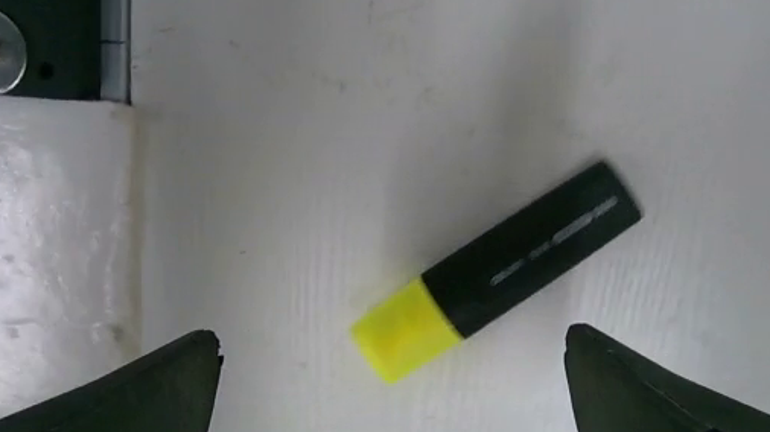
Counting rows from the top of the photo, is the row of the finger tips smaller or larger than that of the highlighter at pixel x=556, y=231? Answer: Larger
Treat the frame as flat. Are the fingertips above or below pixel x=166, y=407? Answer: Above
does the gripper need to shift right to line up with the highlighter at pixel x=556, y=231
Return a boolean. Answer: True
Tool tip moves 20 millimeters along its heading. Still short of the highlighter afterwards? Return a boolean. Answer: True
